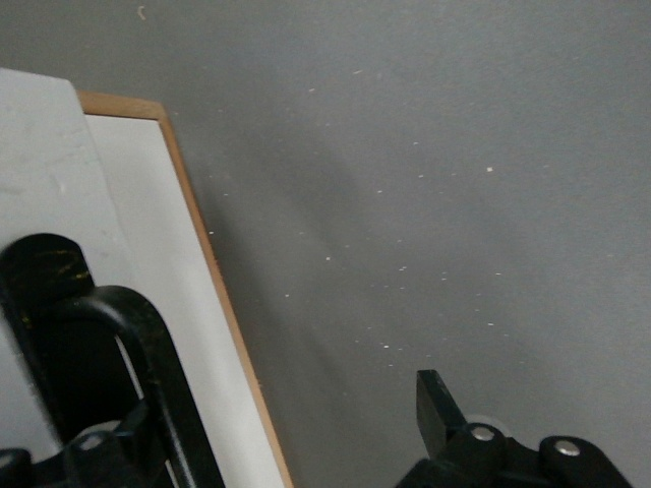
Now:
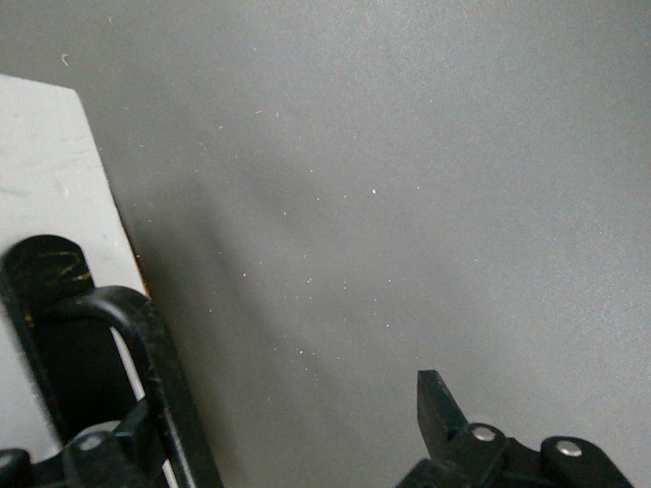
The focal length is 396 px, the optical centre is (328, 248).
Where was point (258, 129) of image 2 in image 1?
[355, 94]
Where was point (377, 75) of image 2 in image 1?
[507, 30]
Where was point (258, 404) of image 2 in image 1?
[332, 398]
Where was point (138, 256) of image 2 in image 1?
[212, 233]
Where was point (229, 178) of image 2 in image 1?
[317, 150]
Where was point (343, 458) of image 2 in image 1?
hidden
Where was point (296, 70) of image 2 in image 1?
[406, 24]
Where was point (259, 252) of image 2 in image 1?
[346, 235]
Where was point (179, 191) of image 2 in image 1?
[260, 163]
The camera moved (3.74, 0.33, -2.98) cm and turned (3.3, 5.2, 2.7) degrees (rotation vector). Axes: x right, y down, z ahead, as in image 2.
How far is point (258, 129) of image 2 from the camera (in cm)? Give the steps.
Match in image 1: (355, 94)
Lens distortion: small
With the camera's turn undone = (355, 94) rotated by (-3.3, -5.2, -2.7) degrees = (312, 120)
Shift in x = 312 − 258 = 54 px
Pixels from centre = 312 − 328 = -16 px
Depth = (focal length × move right − pixels from centre × move ahead) ÷ shift = (396 × 3.74 − (-16) × (-2.98)) ÷ 54 = (1481.04 − 47.68) ÷ 54 = 1433.36 ÷ 54 = 26.5 cm
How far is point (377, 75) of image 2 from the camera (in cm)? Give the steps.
Match in image 1: (507, 30)
Lens distortion: small
With the camera's turn undone = (507, 30) rotated by (-3.3, -5.2, -2.7) degrees = (452, 59)
Shift in x = 452 − 377 = 75 px
Pixels from centre = 452 − 328 = 124 px
Depth = (focal length × move right − pixels from centre × move ahead) ÷ shift = (396 × 3.74 − 124 × (-2.98)) ÷ 75 = (1481.04 − (-369.52)) ÷ 75 = 1850.56 ÷ 75 = 24.7 cm
